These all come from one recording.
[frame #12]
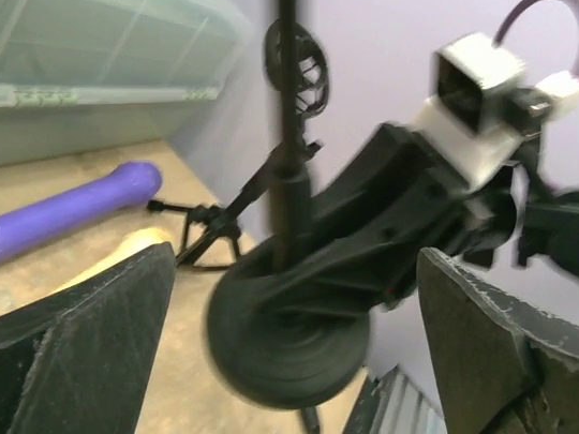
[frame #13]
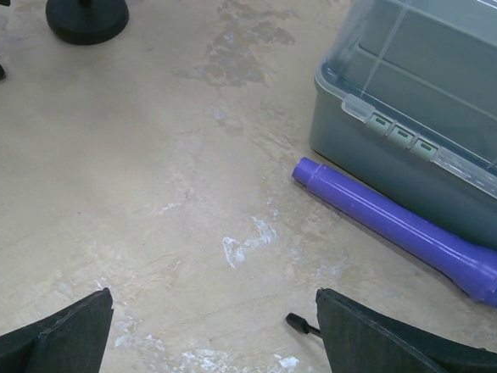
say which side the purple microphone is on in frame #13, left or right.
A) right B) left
A) right
